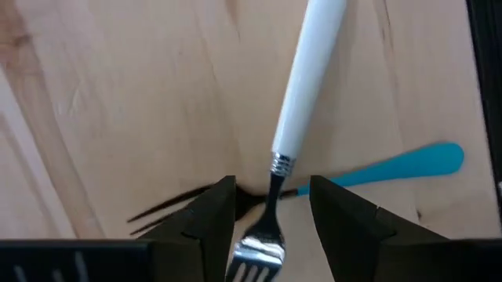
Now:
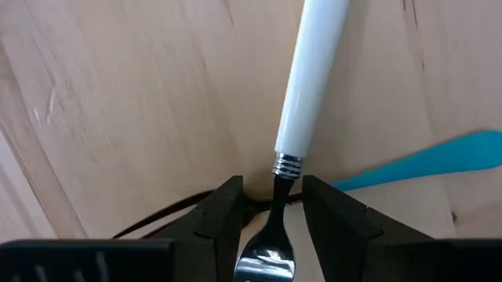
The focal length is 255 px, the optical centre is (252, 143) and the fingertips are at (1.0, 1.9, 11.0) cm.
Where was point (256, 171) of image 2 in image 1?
[253, 168]
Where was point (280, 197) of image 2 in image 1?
[274, 192]
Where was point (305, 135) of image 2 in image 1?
[298, 138]
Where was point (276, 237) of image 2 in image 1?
[270, 226]
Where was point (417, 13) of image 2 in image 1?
[393, 39]
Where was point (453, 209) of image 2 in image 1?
[419, 209]
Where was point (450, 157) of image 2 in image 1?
[417, 163]
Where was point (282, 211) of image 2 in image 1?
[275, 204]
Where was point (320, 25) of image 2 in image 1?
[314, 46]
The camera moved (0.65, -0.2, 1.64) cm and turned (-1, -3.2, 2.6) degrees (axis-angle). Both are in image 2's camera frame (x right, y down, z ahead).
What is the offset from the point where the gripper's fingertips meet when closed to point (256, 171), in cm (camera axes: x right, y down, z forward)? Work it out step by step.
In image 1: (253, 168)
Lens distortion: small
Without the rotation = (253, 168) rotated by (1, 3.2, -2.6) degrees = (268, 163)
Parallax in x = 268 − 256 = 12 px
Pixels from centre = 268 − 252 = 16 px
Depth = (focal length × move right − pixels from centre × move ahead) ÷ parallax = (255 × 0.65 − 16 × 1.64) ÷ 12 = (165.75 − 26.24) ÷ 12 = 139.51 ÷ 12 = 11.6 cm
Right of the camera = (x − centre x) × depth ÷ focal length = (256 − 252) × 11.6 ÷ 255 = 0.2 cm
Down from the camera = (y − centre y) × depth ÷ focal length = (171 − 143) × 11.6 ÷ 255 = 1.3 cm
Offset = (right, down, depth) − fingertips = (0.2, 1.3, 11.6) − (1.0, 1.9, 11.0) = (-0.8, -0.6, 0.6) cm
Between the fingers? maybe
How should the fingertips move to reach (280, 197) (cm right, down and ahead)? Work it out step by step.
In image 1: (274, 192)
Lens distortion: small
Without the rotation = (274, 192) rotated by (1, 3.2, -2.6) degrees = (290, 186)
Parallax in y = 186 − 197 = -11 px
Pixels from centre = 186 − 143 = 43 px
Depth = (focal length × move down − pixels from centre × move ahead) ÷ parallax = (255 × (-0.2) − 43 × 1.64) ÷ (-11) = (-51 − 70.52) ÷ (-11) = -121.52 ÷ (-11) = 11.0 cm
Right of the camera = (x − centre x) × depth ÷ focal length = (280 − 252) × 11.0 ÷ 255 = 1.2 cm
Down from the camera = (y − centre y) × depth ÷ focal length = (197 − 143) × 11.0 ÷ 255 = 2.3 cm
Offset = (right, down, depth) − fingertips = (1.2, 2.3, 11.0) − (1.0, 1.9, 11.0) = (0.2, 0.4, 0.0) cm
Between the fingers? yes
